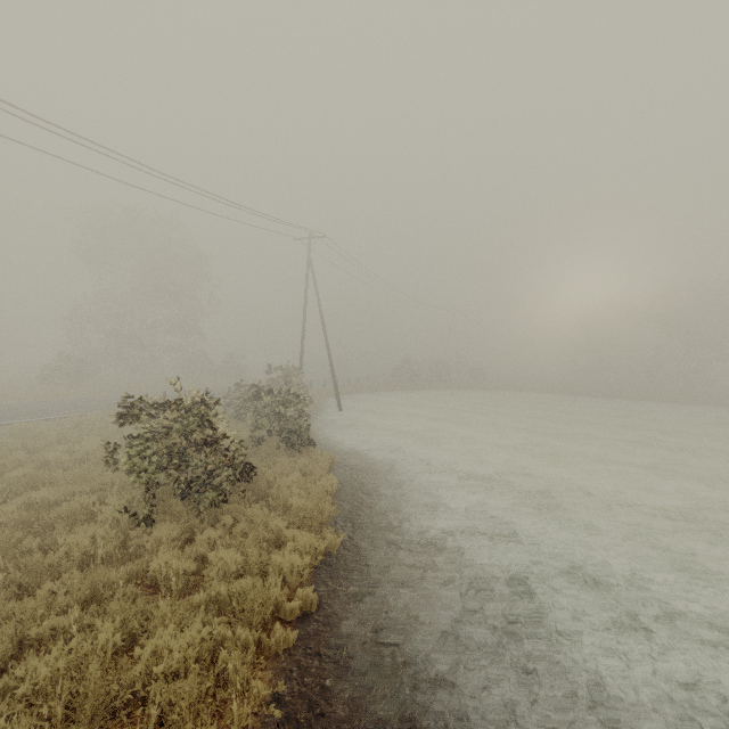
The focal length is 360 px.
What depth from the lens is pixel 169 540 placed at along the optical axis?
631 centimetres

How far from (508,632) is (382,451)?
9.71 meters

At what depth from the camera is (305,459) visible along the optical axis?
473 inches

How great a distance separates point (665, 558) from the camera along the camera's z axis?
25.0 ft

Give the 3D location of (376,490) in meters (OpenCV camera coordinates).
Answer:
(0.34, 3.61, 10.45)

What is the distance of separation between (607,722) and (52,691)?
19.4ft

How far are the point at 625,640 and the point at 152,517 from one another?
313 inches

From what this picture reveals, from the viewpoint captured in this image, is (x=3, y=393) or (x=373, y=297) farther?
(x=373, y=297)

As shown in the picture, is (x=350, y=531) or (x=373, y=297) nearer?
(x=350, y=531)

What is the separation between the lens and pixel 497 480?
39.7ft

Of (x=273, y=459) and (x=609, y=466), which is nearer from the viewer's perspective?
(x=273, y=459)

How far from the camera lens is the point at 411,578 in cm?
641

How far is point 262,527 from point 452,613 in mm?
3604

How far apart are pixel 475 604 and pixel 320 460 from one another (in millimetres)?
7138

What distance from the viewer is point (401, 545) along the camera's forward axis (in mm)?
7520

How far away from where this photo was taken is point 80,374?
3234 cm

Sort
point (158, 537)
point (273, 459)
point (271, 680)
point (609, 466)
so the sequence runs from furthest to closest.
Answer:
point (609, 466), point (273, 459), point (158, 537), point (271, 680)

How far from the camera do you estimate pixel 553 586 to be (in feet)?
21.2

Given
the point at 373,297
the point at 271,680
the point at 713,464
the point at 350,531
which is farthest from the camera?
the point at 373,297

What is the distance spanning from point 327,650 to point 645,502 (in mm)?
10720

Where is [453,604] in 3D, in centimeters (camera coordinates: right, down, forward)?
(142, 382, 580)
